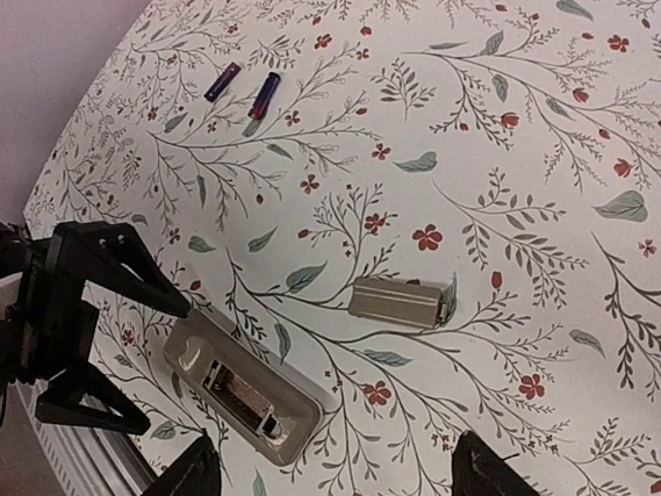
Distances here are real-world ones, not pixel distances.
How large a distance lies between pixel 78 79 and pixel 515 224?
64.5 centimetres

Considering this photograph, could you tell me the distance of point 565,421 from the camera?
6.76 inches

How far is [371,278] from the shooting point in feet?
0.781

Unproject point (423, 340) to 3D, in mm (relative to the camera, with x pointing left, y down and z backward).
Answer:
(-53, 53, -217)

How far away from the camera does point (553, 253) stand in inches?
7.74

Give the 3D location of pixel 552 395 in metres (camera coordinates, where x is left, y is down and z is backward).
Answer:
(-0.118, 0.078, -0.178)

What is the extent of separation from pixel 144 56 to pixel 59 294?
0.385m

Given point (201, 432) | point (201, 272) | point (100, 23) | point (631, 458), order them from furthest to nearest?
point (100, 23) > point (201, 272) > point (201, 432) > point (631, 458)

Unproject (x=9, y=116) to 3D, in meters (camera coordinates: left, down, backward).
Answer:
(0.496, -0.205, -0.451)

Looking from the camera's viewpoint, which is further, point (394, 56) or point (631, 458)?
point (394, 56)

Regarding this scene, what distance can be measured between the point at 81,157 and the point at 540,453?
1.858 feet

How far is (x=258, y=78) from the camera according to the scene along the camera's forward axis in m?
0.329

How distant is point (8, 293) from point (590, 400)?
13.49 inches

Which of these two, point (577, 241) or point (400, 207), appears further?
point (400, 207)

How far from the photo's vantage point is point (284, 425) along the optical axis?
216 millimetres

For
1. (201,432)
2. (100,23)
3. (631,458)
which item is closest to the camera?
(631,458)

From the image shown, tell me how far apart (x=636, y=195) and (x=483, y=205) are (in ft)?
0.312

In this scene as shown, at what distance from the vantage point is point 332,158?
0.273 metres

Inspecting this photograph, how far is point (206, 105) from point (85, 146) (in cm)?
22.9

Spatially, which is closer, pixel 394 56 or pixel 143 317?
pixel 394 56

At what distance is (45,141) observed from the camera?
514 millimetres

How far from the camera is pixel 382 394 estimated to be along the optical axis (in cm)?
21.8

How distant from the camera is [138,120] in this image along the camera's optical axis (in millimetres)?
400
